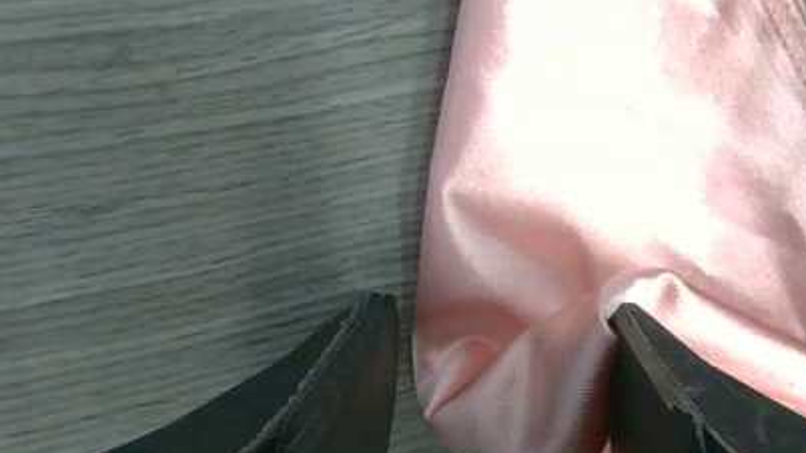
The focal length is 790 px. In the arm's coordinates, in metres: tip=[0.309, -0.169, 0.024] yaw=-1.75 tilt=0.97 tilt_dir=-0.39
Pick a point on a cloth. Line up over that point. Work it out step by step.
Cloth: pixel (658, 147)
Spot straight below the gripper: (491, 321)
Offset right in the image ≈ 0.038 m
Offset up in the image ≈ 0.036 m
Image right, in the arm's axes = (cos(yaw), sin(yaw)) = (cos(-1.75), sin(-1.75)) = (-0.178, -0.984)
Image up, in the arm's axes = (-sin(yaw), cos(yaw)) = (0.984, -0.178)
Move = offset right × image right + offset up × image up = 0.038 × (-0.178, -0.984) + 0.036 × (0.984, -0.178) = (0.029, -0.044) m
Target = tip + move = (0.309, -0.169) + (0.029, -0.044) = (0.338, -0.213) m
Distance to move = √(0.029² + (-0.044)²) = 0.053 m
Lined up already (within 0.02 m)? 0.053 ≥ 0.02, so no
